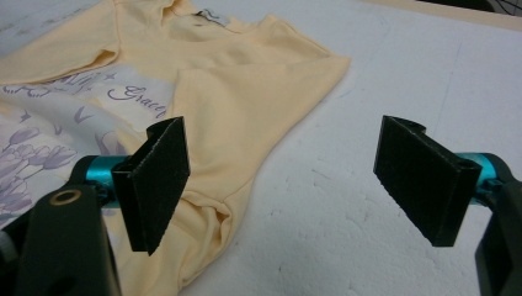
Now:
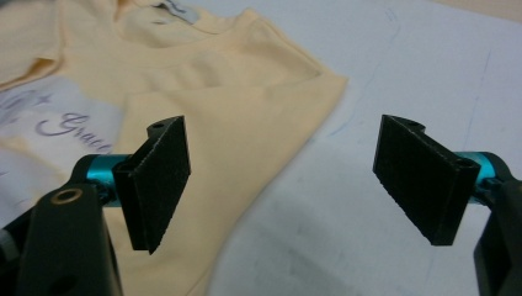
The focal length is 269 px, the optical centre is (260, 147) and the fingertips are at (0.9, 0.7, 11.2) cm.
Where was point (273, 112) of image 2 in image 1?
[294, 80]
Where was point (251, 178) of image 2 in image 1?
[280, 121]
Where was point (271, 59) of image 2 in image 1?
[290, 47]
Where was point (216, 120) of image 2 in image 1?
[248, 85]
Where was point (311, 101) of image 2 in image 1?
[324, 73]
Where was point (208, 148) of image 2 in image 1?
[244, 103]
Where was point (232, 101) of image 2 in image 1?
[261, 73]
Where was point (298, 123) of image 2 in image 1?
[314, 87]
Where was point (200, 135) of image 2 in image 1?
[236, 95]
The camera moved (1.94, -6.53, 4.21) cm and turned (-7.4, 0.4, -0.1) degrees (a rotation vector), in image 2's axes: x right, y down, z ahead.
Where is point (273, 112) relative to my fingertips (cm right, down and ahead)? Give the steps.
Match in image 1: (294, 80)
Lens distortion: small
Corrected for the turn = (294, 80) rotated by (7.4, -0.4, 0.1) degrees = (294, 42)
Shift in y = 42 - 112 = -70 px
Pixels from centre = 42 - 147 = -105 px
Depth = (focal length * move down - pixels from centre * move ahead) / shift = (269 * (-6.53) - (-105) * 4.21) / (-70) = (-1756.57 - (-442.05)) / (-70) = -1314.52 / (-70) = 18.8 cm
Right of the camera = (x - centre x) * depth / focal length = (273 - 260) * 18.8 / 269 = 0.9 cm
Down from the camera = (y - centre y) * depth / focal length = (112 - 147) * 18.8 / 269 = -2.4 cm
Offset = (right, down, depth) - fingertips = (0.9, -2.4, 18.8) - (0.9, 0.7, 11.2) = (0.0, -3.1, 7.6) cm
Between the fingers? no
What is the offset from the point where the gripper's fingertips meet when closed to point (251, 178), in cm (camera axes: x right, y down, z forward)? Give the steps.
Match in image 1: (280, 121)
Lens distortion: small
Corrected for the turn = (280, 121) rotated by (7.4, -0.4, 0.1) degrees = (279, 85)
Shift in y = 85 - 178 = -93 px
Pixels from centre = 85 - 147 = -62 px
Depth = (focal length * move down - pixels from centre * move ahead) / shift = (269 * (-6.53) - (-62) * 4.21) / (-93) = (-1756.57 - (-261.02)) / (-93) = -1495.55 / (-93) = 16.1 cm
Right of the camera = (x - centre x) * depth / focal length = (251 - 260) * 16.1 / 269 = -0.5 cm
Down from the camera = (y - centre y) * depth / focal length = (178 - 147) * 16.1 / 269 = 1.9 cm
Offset = (right, down, depth) - fingertips = (-0.5, 1.9, 16.1) - (0.9, 0.7, 11.2) = (-1.4, 1.2, 4.9) cm
Between the fingers? no
